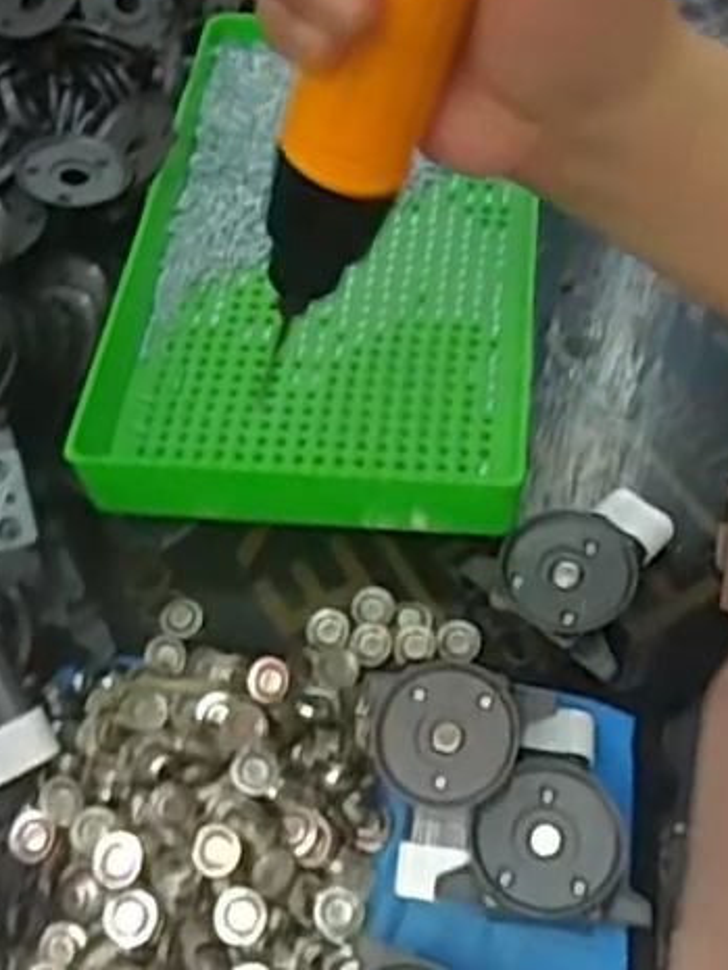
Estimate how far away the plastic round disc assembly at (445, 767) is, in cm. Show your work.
Edge pixels: (444, 661), (444, 850)
Real span ≈ 5.6 cm
Span in pixels = 850 − 661 = 189 px
Focal length ≈ 1240 px
Distance from the camera = focal length × real span / span in pixels = 1240 × 5.6 / 189 = 36.7 cm
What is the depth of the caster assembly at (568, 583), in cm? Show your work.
Edge pixels: (463, 564), (617, 672)
Real span ≈ 6.1 cm
Span in pixels = √((617 − 463)² + (672 − 564)²) = 188 px
Distance from the camera = focal length × real span / span in pixels = 1240 × 6.1 / 188 = 40.2 cm
